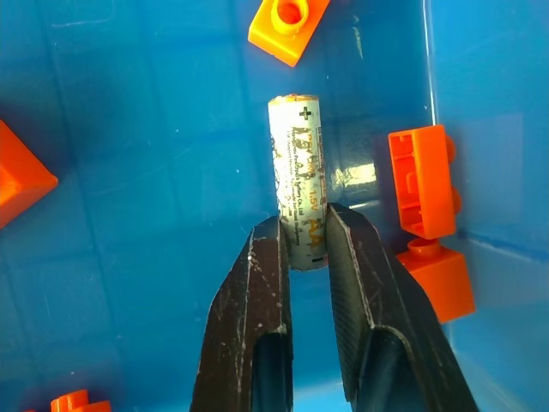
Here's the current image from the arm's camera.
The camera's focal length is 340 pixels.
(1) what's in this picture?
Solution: a dark gripper with its jaws around a battery in a blue plastic bin, with some orange toy bricks lying around.
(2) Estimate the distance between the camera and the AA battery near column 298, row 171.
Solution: about 9.4 cm
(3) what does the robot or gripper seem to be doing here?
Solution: grabbing a battery
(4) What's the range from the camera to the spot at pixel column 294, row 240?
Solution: about 9.7 cm
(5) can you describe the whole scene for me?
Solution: a dark two-jaw gripper reaches in from the bottom, with its tips around a worn, whitish AA battery. they're over a blue plastic surface that looks like the inside of a bin. several orange toy bricks are scattered around the edges.
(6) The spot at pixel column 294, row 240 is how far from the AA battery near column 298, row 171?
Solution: about 2.0 cm
